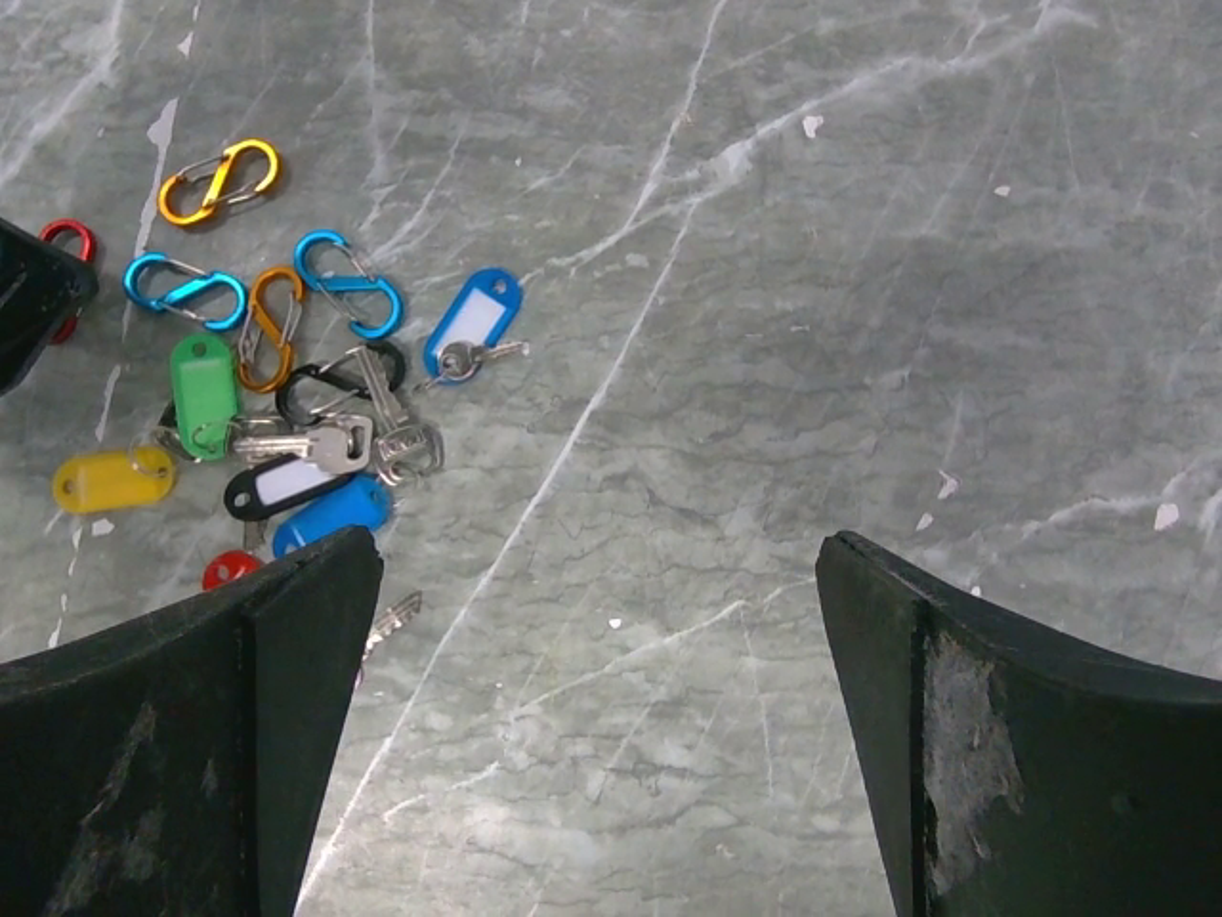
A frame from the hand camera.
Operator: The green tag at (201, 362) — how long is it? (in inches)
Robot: 1.9
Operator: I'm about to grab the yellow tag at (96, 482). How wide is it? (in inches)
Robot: 0.9
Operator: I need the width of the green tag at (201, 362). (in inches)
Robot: 1.0
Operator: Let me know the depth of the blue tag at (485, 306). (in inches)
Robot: 11.3
